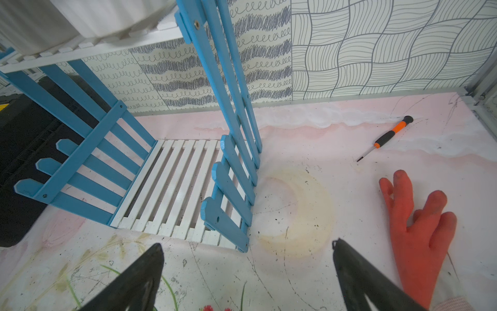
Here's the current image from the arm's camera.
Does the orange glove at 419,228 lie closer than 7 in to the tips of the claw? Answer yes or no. no
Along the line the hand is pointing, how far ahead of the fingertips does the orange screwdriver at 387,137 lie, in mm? 249 mm along the approach axis.
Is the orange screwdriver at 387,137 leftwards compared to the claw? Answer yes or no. no
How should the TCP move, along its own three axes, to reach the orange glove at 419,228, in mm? The TCP reaches the orange glove at 419,228 after a tool-frame translation of 225 mm to the right, 97 mm down and 101 mm forward.
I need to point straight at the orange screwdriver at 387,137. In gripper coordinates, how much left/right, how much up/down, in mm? It's 268 mm to the right and 37 mm down in the gripper's frame.
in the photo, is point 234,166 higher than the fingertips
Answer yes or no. Yes.
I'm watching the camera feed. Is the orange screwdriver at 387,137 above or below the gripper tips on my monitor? In the camera image, the orange screwdriver at 387,137 is above the gripper tips.
